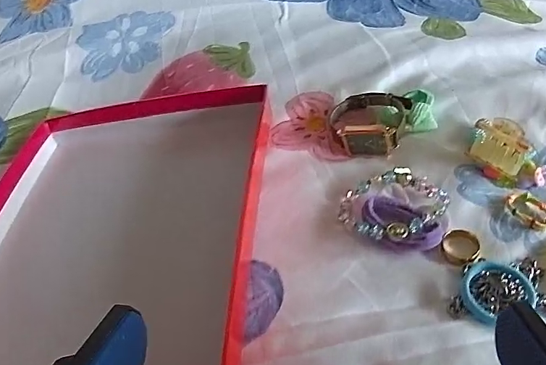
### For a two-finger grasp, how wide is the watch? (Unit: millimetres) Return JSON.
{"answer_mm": 55}

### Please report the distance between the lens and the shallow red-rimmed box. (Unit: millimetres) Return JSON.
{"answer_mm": 288}

